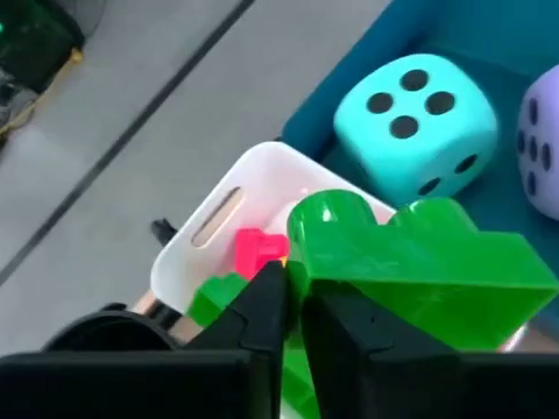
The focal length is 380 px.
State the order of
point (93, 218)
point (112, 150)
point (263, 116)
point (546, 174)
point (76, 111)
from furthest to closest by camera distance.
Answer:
point (76, 111)
point (112, 150)
point (93, 218)
point (263, 116)
point (546, 174)

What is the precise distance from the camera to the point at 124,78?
202.1cm

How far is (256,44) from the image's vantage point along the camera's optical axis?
5.694 ft

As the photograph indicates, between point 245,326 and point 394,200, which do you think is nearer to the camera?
point 245,326

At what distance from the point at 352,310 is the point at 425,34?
34.0 centimetres

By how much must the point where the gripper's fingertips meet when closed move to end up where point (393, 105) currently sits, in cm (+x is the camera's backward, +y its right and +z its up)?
(-13.2, 6.7, 8.6)

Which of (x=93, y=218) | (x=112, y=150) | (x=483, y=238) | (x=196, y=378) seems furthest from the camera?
(x=112, y=150)

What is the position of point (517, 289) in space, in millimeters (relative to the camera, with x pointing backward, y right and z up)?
(-93, 57, -19)

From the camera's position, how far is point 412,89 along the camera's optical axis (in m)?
0.242

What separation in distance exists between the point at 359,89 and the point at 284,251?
12.3 centimetres

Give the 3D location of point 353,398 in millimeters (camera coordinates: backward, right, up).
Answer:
(-64, 12, -32)

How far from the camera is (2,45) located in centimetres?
208.4

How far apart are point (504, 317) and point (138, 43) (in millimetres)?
2394

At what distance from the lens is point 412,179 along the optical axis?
0.236m

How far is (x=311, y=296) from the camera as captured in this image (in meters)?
0.087

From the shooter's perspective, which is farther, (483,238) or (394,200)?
(394,200)

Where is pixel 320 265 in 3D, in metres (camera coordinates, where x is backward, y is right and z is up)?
(-0.089, 0.010, -0.013)

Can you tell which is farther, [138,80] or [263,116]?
[138,80]

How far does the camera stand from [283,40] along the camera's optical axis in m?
1.683

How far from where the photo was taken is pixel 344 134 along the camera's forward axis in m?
0.251

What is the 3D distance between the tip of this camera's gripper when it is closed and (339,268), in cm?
2.4

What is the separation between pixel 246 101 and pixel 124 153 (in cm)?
65.8

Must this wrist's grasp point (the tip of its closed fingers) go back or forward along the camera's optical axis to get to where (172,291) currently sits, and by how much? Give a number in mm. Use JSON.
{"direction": "forward", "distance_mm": 150}

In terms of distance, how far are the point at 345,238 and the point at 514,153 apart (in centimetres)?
25.1

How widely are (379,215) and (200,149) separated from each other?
4.788 ft

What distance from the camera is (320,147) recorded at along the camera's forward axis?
321mm

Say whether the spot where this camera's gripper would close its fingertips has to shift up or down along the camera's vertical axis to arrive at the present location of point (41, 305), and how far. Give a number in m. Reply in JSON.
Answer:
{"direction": "down", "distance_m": 0.403}
